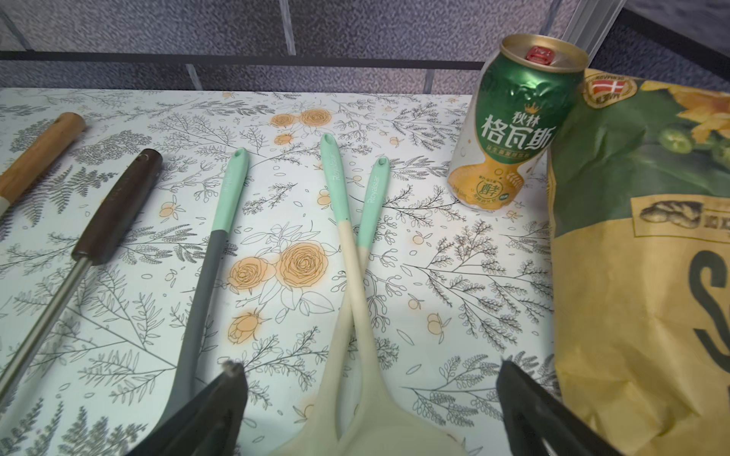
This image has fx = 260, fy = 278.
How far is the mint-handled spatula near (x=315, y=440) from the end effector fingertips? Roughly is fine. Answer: 7 centimetres from the fingertips.
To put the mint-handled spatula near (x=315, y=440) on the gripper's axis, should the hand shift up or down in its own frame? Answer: Shift down.
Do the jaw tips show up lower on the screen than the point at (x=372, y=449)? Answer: No.
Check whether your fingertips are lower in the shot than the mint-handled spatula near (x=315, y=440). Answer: No.
